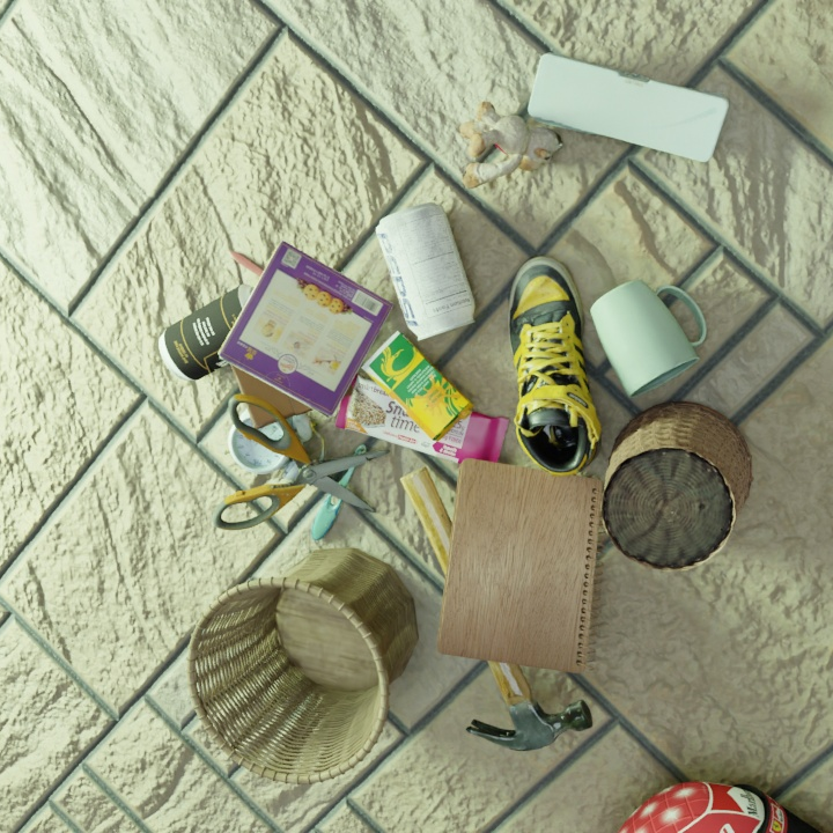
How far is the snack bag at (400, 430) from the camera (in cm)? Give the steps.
Edge pixels: (341, 402), (502, 448)
Real size: about 19.2 cm
Size in pixels = sqrt((502 - 341)^2 + (448 - 402)^2) = 167 px
Focal length: about 1060 px
Depth = focal length * real size / size in pixels = 1060 * 19.2 / 167 = 121.9 cm
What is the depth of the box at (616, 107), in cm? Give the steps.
Edge pixels: (532, 83), (721, 131)
Real size: about 20.0 cm
Size in pixels = sqrt((721 - 532)^2 + (131 - 83)^2) = 195 px
Depth = focal length * real size / size in pixels = 1060 * 20.0 / 195 = 108.7 cm
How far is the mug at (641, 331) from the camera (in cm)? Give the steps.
Edge pixels: (625, 282), (672, 378)
Real size: about 11.3 cm
Size in pixels = sqrt((672 - 625)^2 + (378 - 282)^2) = 107 px
Depth = focal length * real size / size in pixels = 1060 * 11.3 / 107 = 111.9 cm
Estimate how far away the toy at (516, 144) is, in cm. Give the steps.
Edge pixels: (463, 138), (561, 138)
Real size: about 10.4 cm
Size in pixels = 561 - 463 = 98 px
Depth = focal length * real size / size in pixels = 1060 * 10.4 / 98 = 112.5 cm
